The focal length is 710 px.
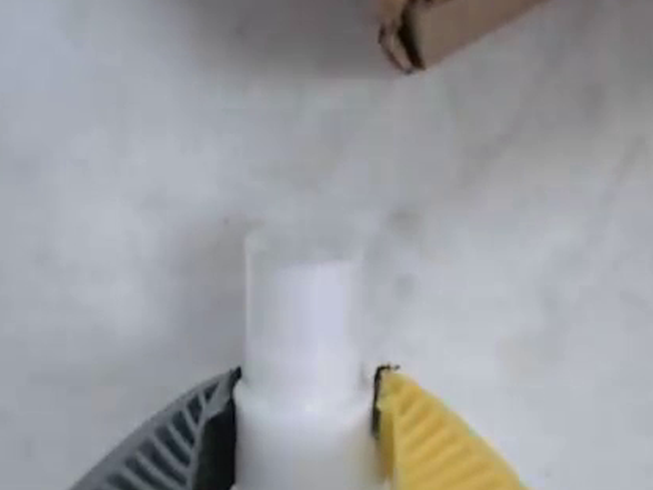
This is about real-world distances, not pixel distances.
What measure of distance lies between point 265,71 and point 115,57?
35 millimetres

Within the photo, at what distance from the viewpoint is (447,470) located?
10.4cm

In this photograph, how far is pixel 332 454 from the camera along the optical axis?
0.12m

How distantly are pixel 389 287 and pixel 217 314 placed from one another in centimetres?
4.0

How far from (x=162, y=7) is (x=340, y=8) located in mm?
40

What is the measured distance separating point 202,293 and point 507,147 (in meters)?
0.07

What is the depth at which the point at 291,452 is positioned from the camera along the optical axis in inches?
4.53

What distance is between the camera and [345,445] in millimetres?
116

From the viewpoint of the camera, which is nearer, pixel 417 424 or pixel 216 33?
pixel 417 424

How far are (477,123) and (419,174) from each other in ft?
0.05

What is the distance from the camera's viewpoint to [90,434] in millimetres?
165

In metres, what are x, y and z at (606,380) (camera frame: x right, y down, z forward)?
(0.057, 0.027, 0.144)

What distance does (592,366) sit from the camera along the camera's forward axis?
0.14 metres

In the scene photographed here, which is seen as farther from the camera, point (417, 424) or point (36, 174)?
point (36, 174)

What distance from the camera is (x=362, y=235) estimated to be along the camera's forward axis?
6.02 inches

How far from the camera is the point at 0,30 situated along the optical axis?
16.8cm

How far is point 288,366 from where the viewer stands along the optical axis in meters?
0.12

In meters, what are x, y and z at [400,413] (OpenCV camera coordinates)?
(0.012, 0.028, 0.118)

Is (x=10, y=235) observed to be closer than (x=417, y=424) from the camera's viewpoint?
No

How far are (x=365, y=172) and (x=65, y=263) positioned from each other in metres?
0.07

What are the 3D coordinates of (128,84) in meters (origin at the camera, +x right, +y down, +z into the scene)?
(-0.045, -0.036, 0.162)
